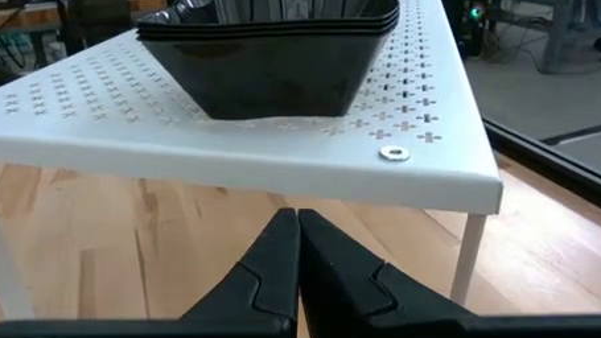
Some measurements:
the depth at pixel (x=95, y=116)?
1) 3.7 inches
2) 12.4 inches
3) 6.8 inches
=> 3
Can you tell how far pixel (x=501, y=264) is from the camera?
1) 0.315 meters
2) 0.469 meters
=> 1
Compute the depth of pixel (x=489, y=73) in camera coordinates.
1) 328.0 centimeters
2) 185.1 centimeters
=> 1
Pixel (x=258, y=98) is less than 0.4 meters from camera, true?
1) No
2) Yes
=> 2
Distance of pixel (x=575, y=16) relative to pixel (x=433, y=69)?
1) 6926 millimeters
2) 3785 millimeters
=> 2
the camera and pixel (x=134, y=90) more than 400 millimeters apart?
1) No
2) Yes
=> 1
